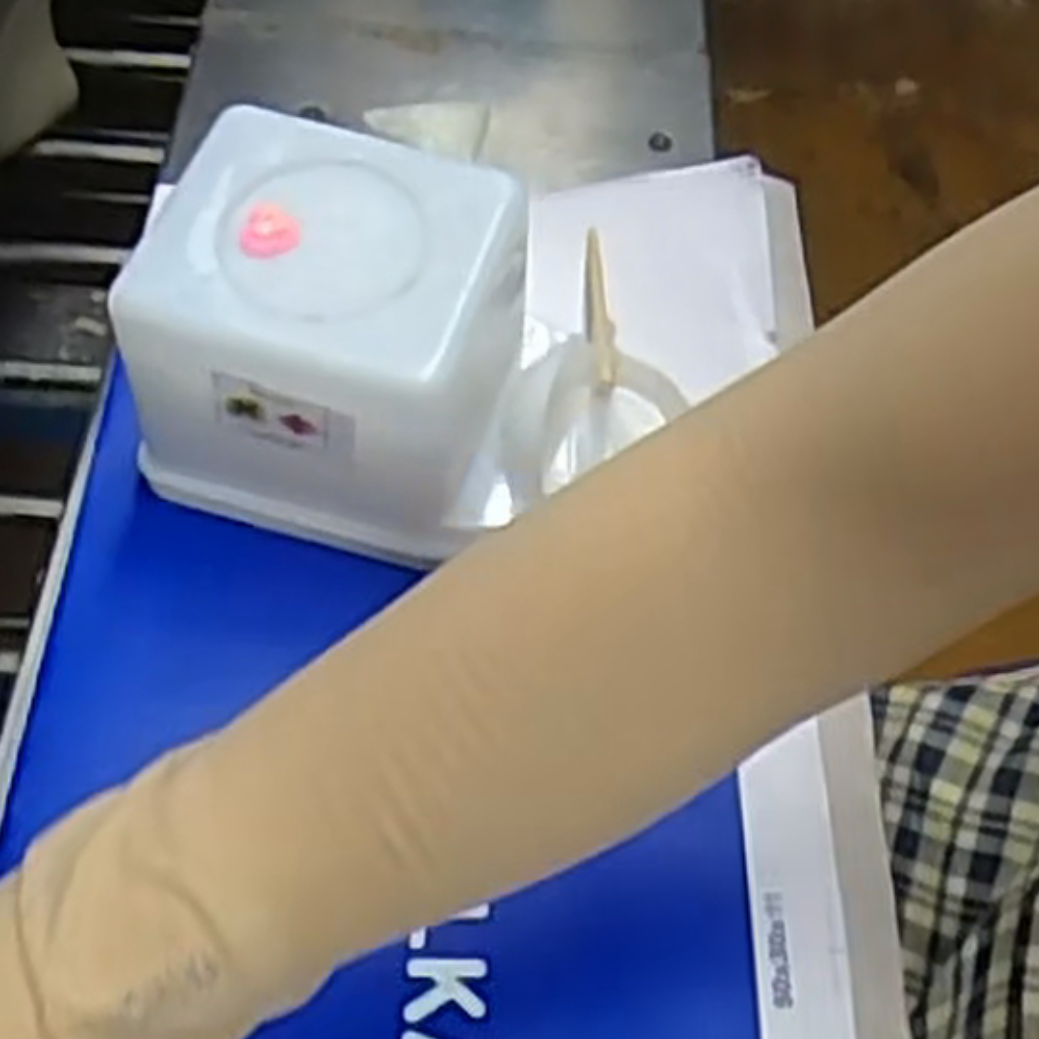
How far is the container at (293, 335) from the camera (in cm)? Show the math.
Edge pixels: (327, 123), (327, 545)
Real size ~ 14.2 cm
Size in the image = 545 - 123 = 422 px
Focal length ~ 1450 px
Distance = focal length * real size / size in the image = 1450 * 14.2 / 422 = 48.8 cm
